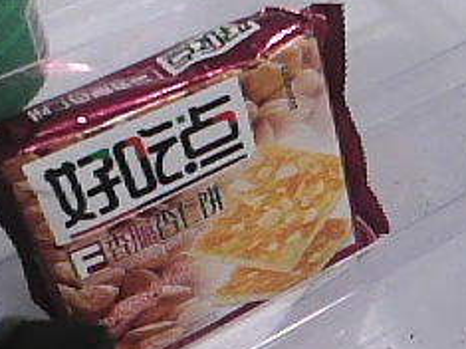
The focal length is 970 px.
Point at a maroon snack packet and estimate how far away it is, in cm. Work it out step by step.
Pixel: (169, 195)
Edges: (25, 268), (346, 107)
Span in the image = sqrt((346 - 25)**2 + (268 - 107)**2) = 359 px
True span ~ 13.3 cm
Depth = focal length * true span / span in the image = 970 * 13.3 / 359 = 35.9 cm
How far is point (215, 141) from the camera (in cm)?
35.3
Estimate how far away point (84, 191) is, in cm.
33.3
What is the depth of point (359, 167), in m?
0.405
